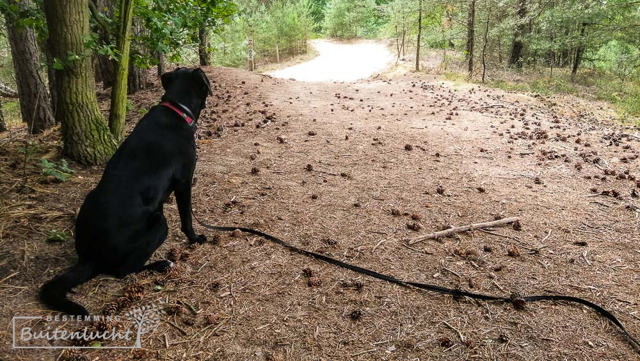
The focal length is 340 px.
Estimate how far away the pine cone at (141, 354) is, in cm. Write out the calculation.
Edges: (131, 354), (150, 354)
Physical size ≈ 11.8 cm
Apparent size = 150 − 131 = 19 px
Distance from the camera = focal length × physical size / apparent size = 340 × 11.8 / 19 = 211.2 cm
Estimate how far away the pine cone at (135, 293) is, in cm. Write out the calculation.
Edges: (123, 293), (144, 293)
Physical size ≈ 15.4 cm
Apparent size = 144 − 123 = 21 px
Distance from the camera = focal length × physical size / apparent size = 340 × 15.4 / 21 = 249.3 cm
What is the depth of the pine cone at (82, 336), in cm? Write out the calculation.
Edges: (71, 340), (92, 340)
Physical size ≈ 13.2 cm
Apparent size = 92 − 71 = 21 px
Distance from the camera = focal length × physical size / apparent size = 340 × 13.2 / 21 = 213.7 cm
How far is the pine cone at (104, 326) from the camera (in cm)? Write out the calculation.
Edges: (95, 327), (115, 322)
Physical size ≈ 14.0 cm
Apparent size = √((115 − 95)² + (327 − 322)²) = 21 px
Distance from the camera = focal length × physical size / apparent size = 340 × 14.0 / 21 = 226.7 cm
